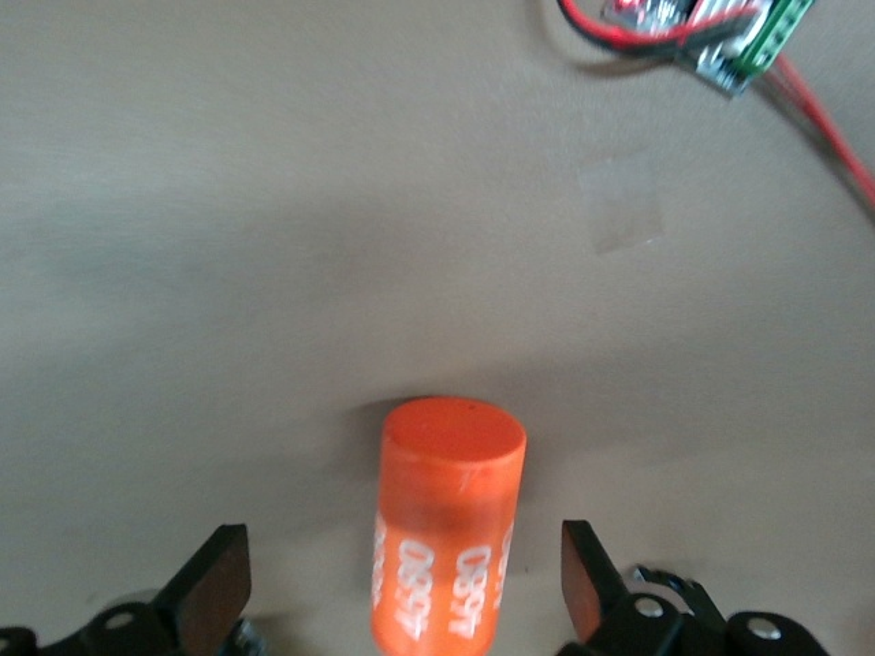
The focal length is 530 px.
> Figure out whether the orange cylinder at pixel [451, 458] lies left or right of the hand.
Right.
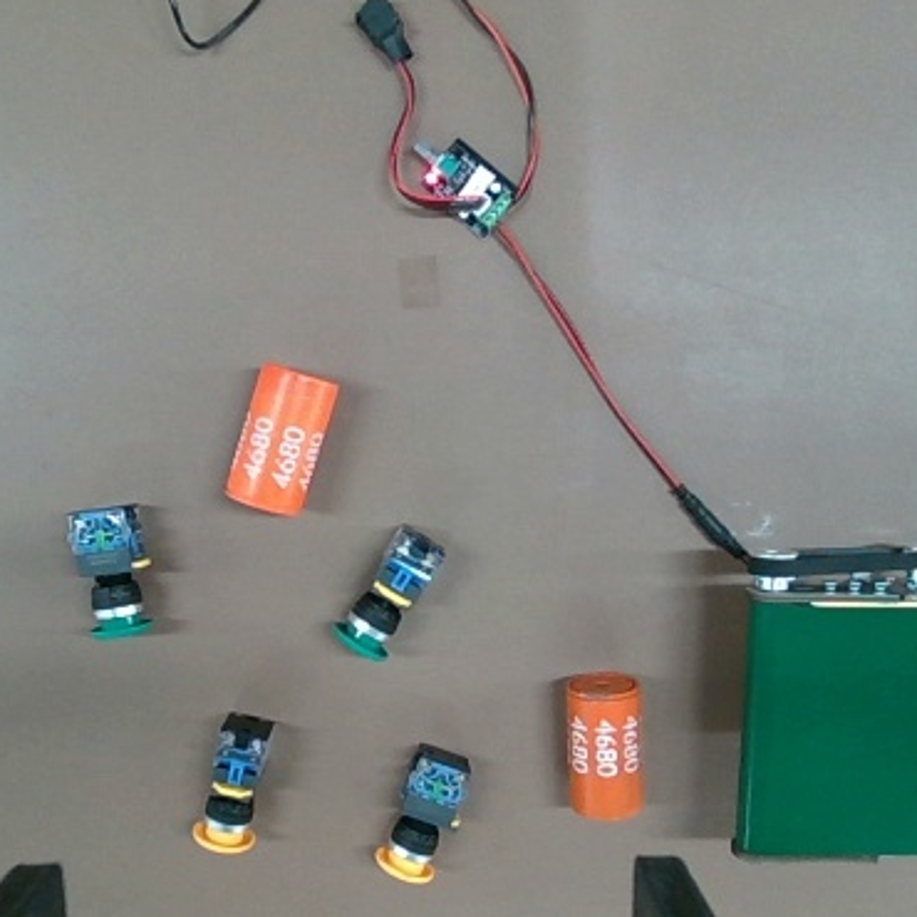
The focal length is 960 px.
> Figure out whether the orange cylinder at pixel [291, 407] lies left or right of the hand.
Left.
